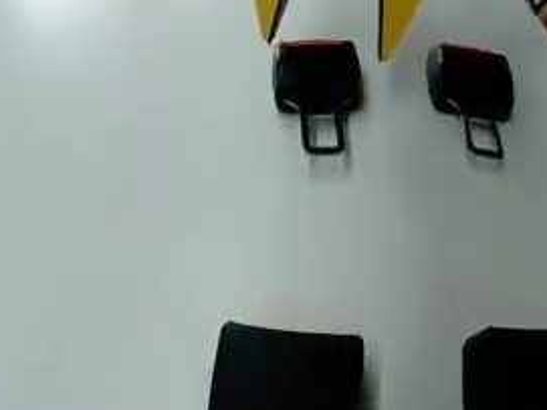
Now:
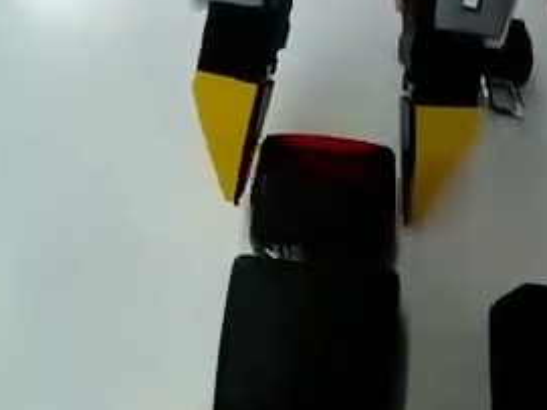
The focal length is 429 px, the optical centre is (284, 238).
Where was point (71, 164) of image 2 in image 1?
[84, 206]
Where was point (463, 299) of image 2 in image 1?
[434, 331]
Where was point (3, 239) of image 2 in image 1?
[24, 275]
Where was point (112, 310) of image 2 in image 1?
[124, 341]
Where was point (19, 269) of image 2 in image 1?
[40, 303]
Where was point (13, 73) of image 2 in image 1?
[24, 112]
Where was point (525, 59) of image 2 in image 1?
[506, 99]
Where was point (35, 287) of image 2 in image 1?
[55, 320]
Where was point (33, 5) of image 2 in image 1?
[40, 39]
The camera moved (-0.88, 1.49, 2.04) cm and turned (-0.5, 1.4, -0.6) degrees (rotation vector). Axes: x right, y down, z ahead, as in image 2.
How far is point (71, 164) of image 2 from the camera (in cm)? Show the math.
In image 1: (84, 206)
Lens distortion: too large to triangulate
Depth ≈ 17.9 cm
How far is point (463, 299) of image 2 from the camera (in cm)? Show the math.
In image 1: (434, 331)
Lens distortion: too large to triangulate
Depth ≈ 14.9 cm
